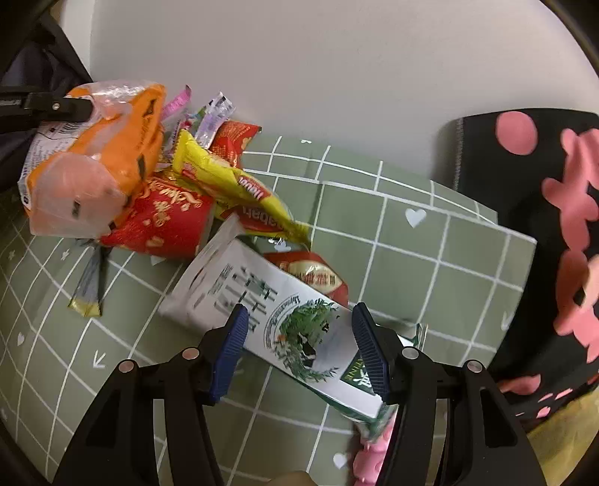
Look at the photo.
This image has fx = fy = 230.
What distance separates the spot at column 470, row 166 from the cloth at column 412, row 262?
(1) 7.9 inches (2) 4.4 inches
2
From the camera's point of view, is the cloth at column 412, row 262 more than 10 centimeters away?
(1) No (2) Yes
2
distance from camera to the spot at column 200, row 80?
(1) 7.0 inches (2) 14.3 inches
1
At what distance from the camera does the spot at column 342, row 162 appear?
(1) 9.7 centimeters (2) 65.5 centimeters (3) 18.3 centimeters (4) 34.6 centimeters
3
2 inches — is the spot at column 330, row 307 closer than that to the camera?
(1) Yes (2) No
2
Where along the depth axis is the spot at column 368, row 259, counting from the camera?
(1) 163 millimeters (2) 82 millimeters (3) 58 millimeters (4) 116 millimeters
1
